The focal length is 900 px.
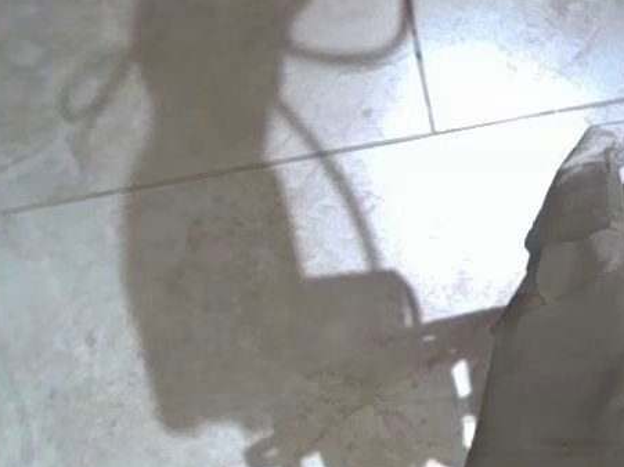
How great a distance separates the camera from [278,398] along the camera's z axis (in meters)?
0.82

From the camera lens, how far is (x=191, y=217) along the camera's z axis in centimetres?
79.6

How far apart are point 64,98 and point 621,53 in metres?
0.45

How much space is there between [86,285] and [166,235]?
0.08 meters

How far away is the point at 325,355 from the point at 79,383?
0.686 feet

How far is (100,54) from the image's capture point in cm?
78.2

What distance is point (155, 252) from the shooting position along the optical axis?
2.646 feet

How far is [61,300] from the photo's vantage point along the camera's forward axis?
0.83 m

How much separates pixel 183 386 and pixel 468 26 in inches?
15.47

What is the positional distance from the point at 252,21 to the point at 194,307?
24.5 cm

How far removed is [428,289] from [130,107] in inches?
11.18

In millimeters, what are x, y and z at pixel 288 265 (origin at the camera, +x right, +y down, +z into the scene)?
(-16, 27, 793)

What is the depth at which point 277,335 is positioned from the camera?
2.646ft

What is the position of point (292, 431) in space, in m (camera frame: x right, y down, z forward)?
(-0.013, 0.175, 0.822)

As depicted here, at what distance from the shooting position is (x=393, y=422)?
806mm

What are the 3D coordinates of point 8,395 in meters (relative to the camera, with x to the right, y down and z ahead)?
(-0.247, 0.139, 0.849)

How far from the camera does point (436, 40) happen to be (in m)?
0.74

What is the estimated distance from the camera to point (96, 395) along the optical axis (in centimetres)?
83.9
